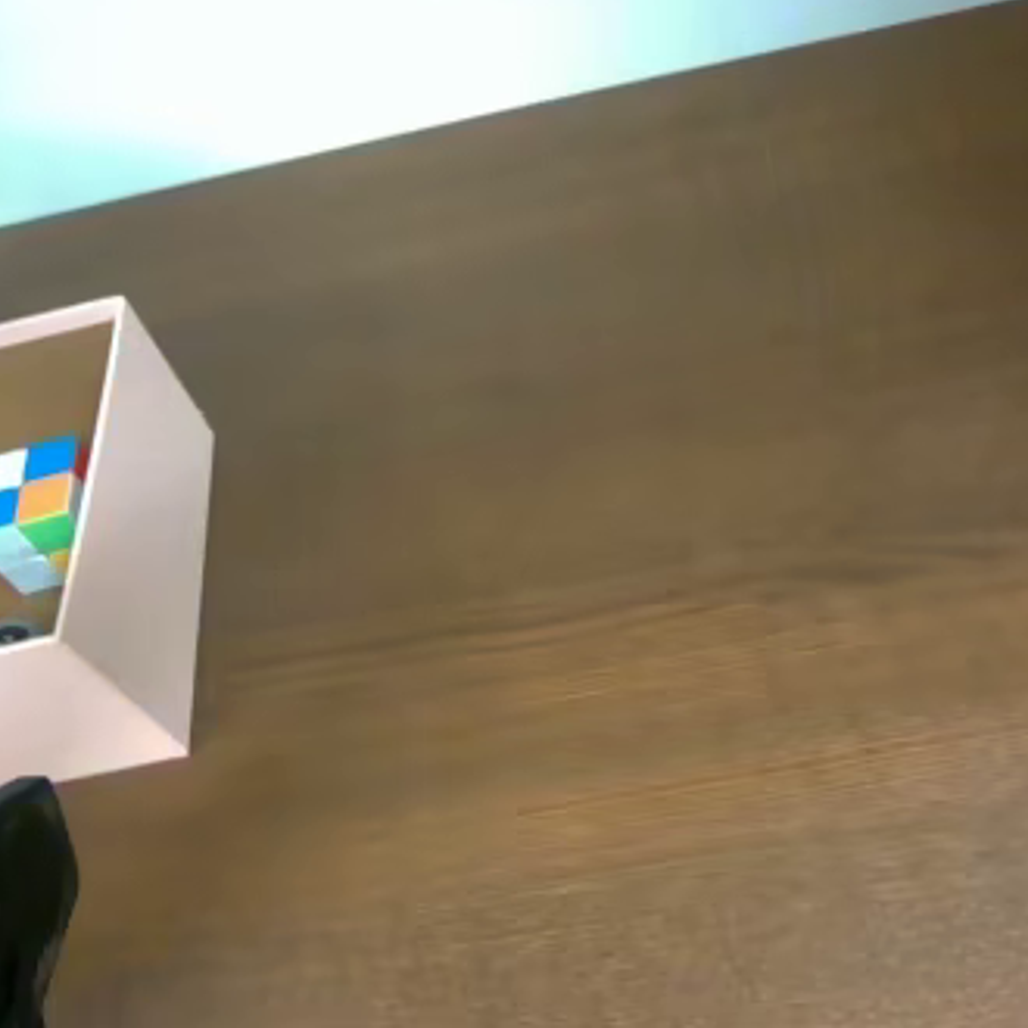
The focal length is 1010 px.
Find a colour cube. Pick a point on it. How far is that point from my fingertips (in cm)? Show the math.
Where the fingertips would meet: pixel (555, 835), depth ≈ 9.5 cm
Colour cube: pixel (23, 487), depth ≈ 47.3 cm
Forward = object depth − fingertip depth = 47.3 − 9.5 = 37.8 cm
Right of the fingertips ≈ -25.1 cm
Down from the fingertips ≈ -2.4 cm
Total distance = √(forward² + right² + down²) = √(37.8² + (-25.1)² + (-2.4)²) = 45.4 cm
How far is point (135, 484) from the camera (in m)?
0.434
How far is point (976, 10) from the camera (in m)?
0.691
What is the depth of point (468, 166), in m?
0.671
